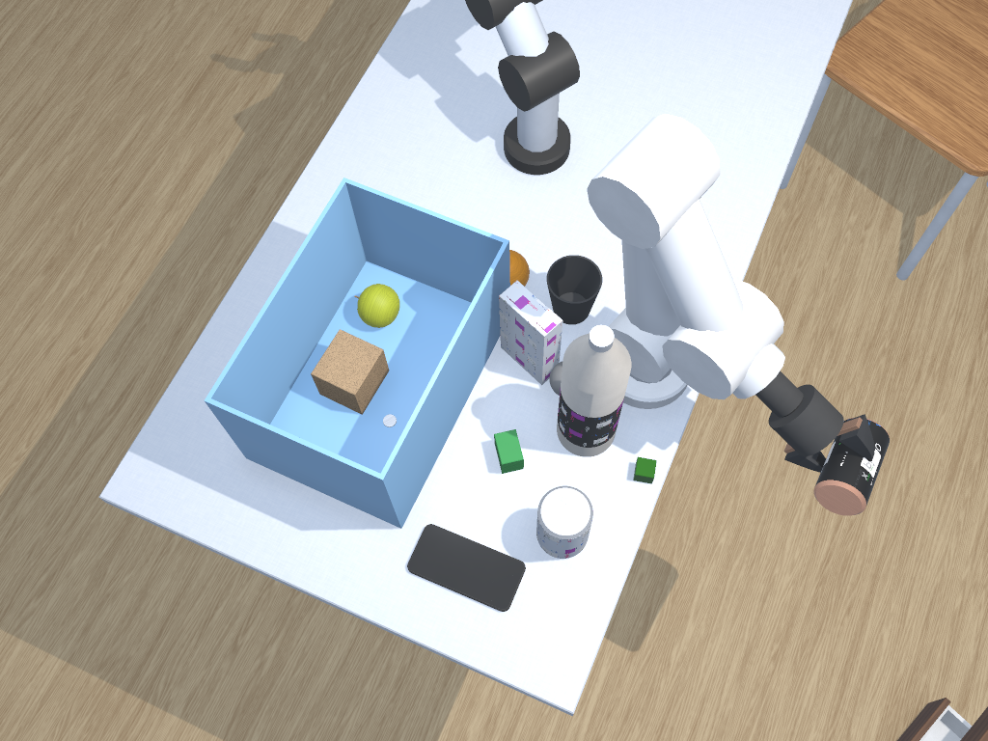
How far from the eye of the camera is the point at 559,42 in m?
1.512

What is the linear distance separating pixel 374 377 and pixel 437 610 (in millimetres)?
352

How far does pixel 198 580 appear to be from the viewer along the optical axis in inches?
86.66

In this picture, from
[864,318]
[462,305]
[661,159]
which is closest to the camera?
[661,159]

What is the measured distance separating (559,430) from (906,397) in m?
1.232

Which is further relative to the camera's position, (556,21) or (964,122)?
(964,122)

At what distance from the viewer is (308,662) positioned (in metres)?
2.123

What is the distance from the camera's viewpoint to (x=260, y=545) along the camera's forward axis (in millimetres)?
1438

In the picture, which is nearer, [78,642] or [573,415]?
[573,415]

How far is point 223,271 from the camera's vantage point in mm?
2528

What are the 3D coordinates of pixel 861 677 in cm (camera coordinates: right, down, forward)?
(76.2, 63.8, 208.5)

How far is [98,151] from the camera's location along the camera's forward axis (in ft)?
8.832

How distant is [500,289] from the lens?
1448mm

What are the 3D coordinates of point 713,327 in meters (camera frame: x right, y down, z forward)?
(0.266, -0.052, 1.217)

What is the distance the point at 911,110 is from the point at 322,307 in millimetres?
1364

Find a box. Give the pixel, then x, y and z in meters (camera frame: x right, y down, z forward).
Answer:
(350, 371), at (-0.209, 0.002, 1.462)

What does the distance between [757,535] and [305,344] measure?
1181mm

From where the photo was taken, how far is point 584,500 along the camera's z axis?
134.2cm
